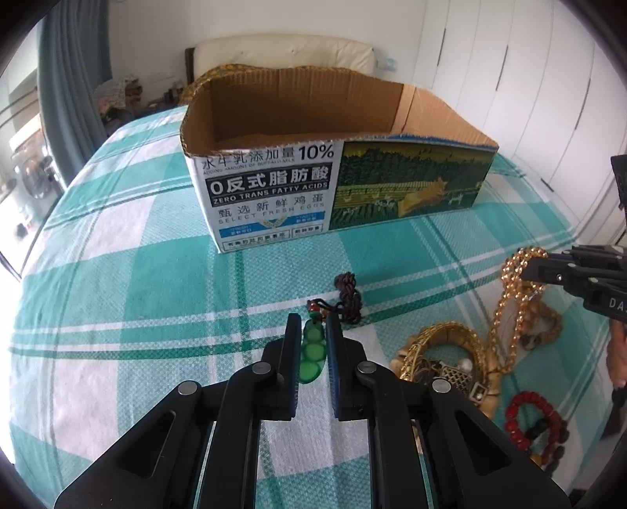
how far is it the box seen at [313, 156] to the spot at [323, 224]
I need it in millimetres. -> distance from the box seen at [313, 156] to the spot at [323, 224] is roughly 61 mm
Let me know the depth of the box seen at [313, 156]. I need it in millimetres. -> The box seen at [313, 156] is at a depth of 132 mm.
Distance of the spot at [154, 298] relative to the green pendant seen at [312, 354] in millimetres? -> In the real scene, the green pendant seen at [312, 354] and the spot at [154, 298] are separated by 116 mm, point to point.
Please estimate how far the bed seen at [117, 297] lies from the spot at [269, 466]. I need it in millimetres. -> The distance of the bed seen at [117, 297] from the spot at [269, 466] is about 155 mm.
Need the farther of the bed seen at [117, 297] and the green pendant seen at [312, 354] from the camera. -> Of the two, the bed seen at [117, 297] and the green pendant seen at [312, 354], the farther is the bed.
